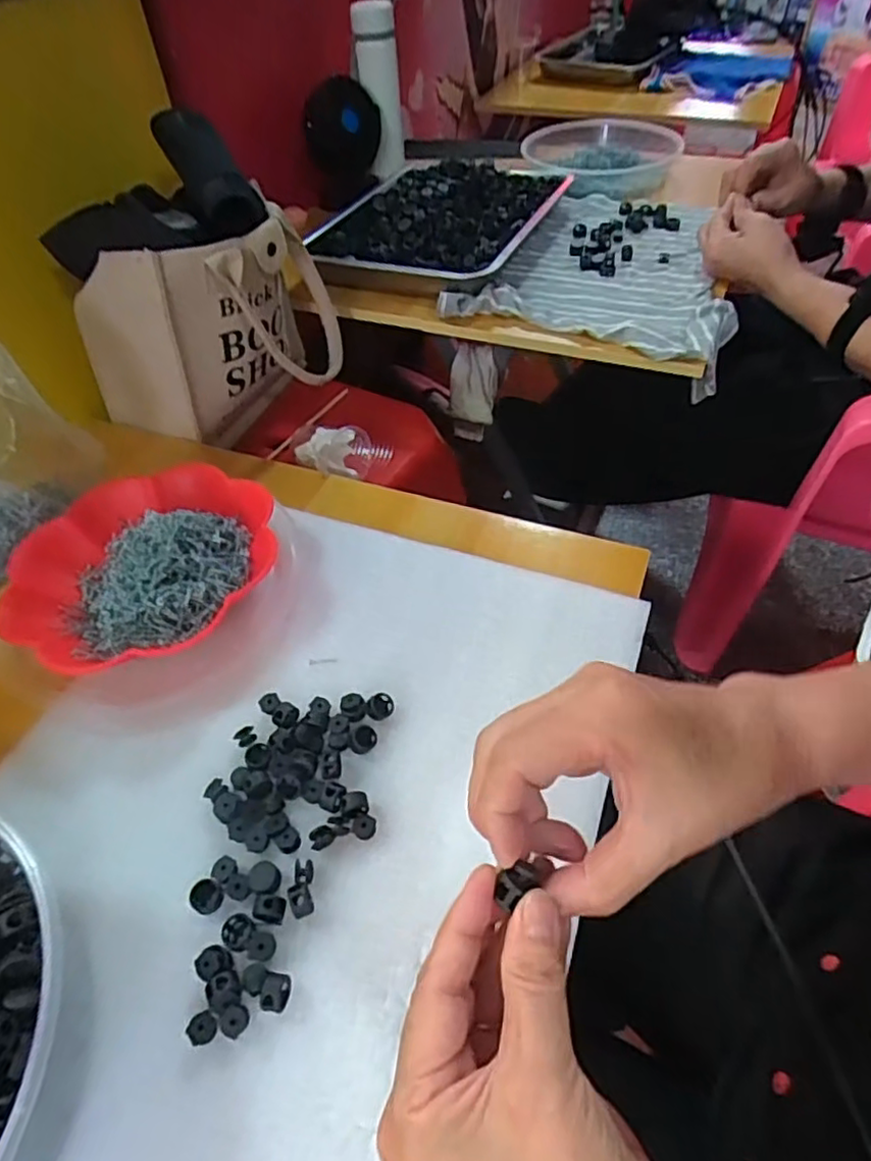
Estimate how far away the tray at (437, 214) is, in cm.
83.3
